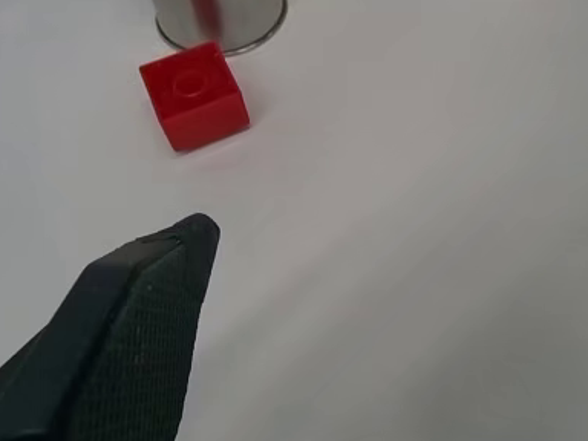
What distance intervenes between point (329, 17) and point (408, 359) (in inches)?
6.39

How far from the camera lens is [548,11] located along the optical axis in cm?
25.8

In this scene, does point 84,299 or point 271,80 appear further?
point 271,80

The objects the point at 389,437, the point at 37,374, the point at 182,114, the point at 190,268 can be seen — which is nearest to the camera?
the point at 37,374

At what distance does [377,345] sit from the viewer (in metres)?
0.195

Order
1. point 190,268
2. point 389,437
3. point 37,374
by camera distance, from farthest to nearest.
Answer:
point 389,437 > point 190,268 > point 37,374

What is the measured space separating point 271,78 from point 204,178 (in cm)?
5.5

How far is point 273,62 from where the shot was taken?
0.265m

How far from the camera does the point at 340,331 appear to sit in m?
0.200

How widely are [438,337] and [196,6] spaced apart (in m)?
0.165

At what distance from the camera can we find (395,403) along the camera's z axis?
18.3cm

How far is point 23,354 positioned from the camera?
68 millimetres

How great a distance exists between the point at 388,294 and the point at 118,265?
138mm

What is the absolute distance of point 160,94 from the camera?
0.236 m

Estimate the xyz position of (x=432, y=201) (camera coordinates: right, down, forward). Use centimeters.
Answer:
(5.1, -0.7, 21.9)

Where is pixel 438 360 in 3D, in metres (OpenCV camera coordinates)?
(0.045, 0.044, 0.187)

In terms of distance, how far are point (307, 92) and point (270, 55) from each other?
0.092 ft

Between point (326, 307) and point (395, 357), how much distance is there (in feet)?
0.095

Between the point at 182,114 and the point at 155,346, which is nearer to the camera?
the point at 155,346

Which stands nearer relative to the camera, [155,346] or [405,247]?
[155,346]

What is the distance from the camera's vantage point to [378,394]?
186 millimetres

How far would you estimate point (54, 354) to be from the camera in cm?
6.6

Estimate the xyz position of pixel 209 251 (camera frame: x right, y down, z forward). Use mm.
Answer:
(-14, 5, 102)
